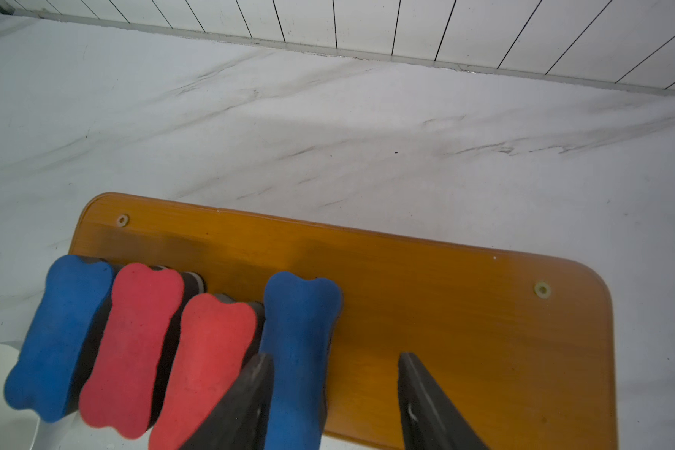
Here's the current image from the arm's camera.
fingertips to the red eraser located at column 148, row 292 along approach axis - 37 mm
the blue eraser located at column 49, row 374 forward offset from the jaw tips along the tool axis - 16 mm
vertical aim offset for the blue eraser located at column 49, row 374, gripper frame - Down by 29 mm
the blue eraser located at column 49, row 374 lateral side relative to the gripper - Left
the red eraser located at column 148, row 292 left or right of hand - Left
